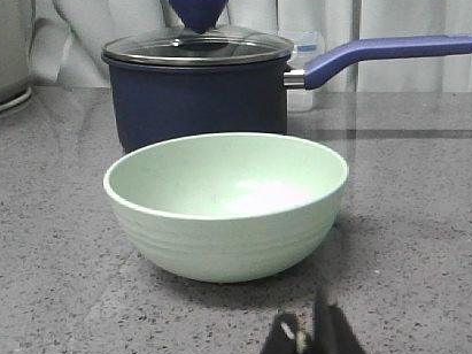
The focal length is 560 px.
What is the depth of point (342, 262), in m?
0.331
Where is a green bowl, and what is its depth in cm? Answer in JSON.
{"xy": [225, 206], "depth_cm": 37.7}
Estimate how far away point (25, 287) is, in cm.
30.8
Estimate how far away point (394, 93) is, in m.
0.740
